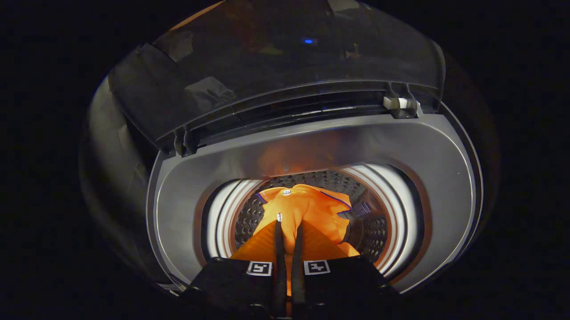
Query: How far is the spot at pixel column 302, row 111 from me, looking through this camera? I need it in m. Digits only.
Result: 0.126
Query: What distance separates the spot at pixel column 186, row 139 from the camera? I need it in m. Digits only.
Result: 0.134
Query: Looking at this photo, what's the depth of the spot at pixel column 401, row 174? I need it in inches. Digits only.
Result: 5.3
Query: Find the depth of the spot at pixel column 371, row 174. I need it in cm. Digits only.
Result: 15.4
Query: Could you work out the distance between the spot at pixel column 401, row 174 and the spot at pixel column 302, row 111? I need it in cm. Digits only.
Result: 14.4
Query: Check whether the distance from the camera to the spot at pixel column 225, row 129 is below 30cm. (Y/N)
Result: Y
